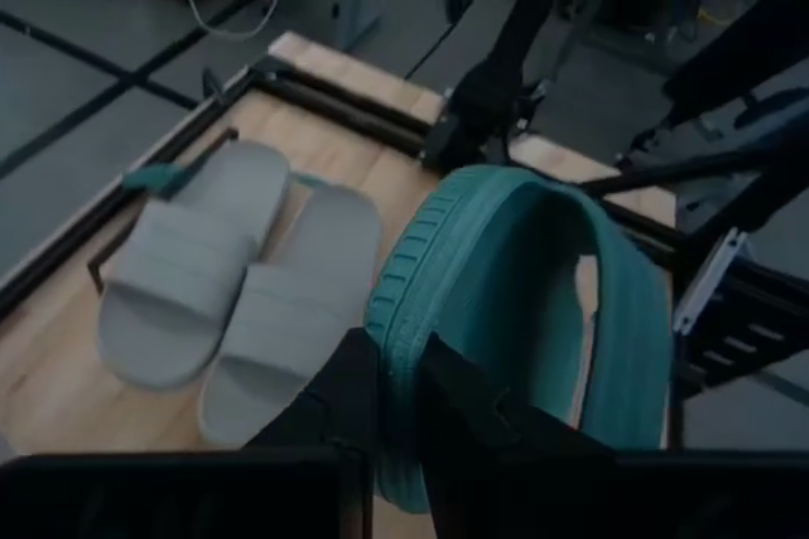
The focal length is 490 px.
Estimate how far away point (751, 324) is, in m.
0.71
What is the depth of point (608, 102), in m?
2.58
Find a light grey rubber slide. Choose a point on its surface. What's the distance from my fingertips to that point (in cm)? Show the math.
Where the fingertips would meet: pixel (391, 358), depth: about 11.0 cm
Light grey rubber slide: pixel (195, 241), depth: about 36.9 cm
Forward = object depth - fingertip depth = 36.9 - 11.0 = 25.9 cm
Right of the fingertips: about -12.5 cm
Down from the fingertips: about -4.4 cm
Total distance = sqrt(forward^2 + right^2 + down^2) = sqrt(25.9^2 + (-12.5)^2 + (-4.4)^2) = 29.1 cm
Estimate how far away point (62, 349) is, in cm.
51.2
